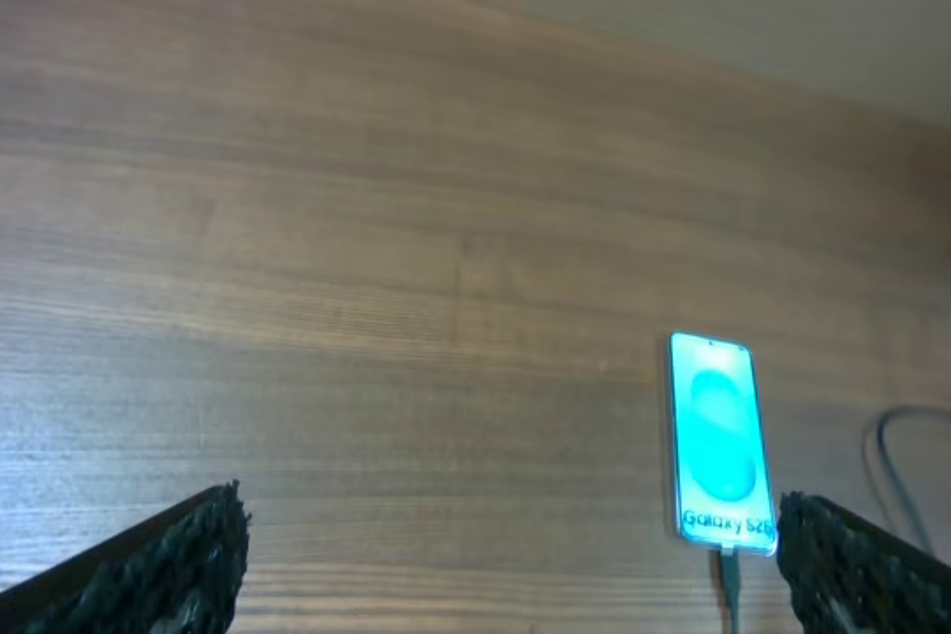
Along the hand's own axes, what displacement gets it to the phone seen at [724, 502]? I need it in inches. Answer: The gripper should go 5.1 in right, 7.8 in down and 8.2 in forward.
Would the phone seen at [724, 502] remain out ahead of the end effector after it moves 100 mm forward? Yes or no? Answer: Yes.
